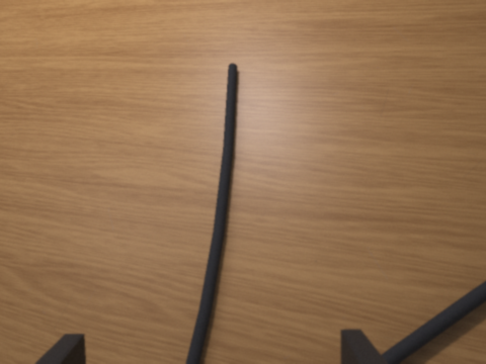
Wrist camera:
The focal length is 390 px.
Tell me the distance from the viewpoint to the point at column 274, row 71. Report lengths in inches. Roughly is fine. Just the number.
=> 11
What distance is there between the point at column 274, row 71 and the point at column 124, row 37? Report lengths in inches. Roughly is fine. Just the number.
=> 6
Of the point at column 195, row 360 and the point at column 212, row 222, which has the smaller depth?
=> point at column 195, row 360
